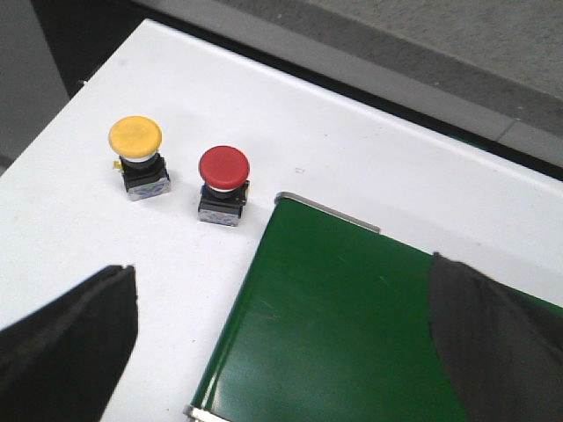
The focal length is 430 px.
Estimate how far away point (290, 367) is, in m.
0.265
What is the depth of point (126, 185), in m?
0.356
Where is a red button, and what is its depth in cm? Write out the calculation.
Position in the image: (223, 166)
Opposite edges: (199, 167), (249, 167)
Size in the image = 249 - 199 = 50 px
Real size ≈ 3.7 cm
Depth = focal length × real size / size in the image = 430 × 3.7 / 50 = 31.8 cm
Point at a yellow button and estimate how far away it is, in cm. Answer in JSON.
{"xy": [135, 136], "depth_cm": 32.0}
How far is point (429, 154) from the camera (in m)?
0.454
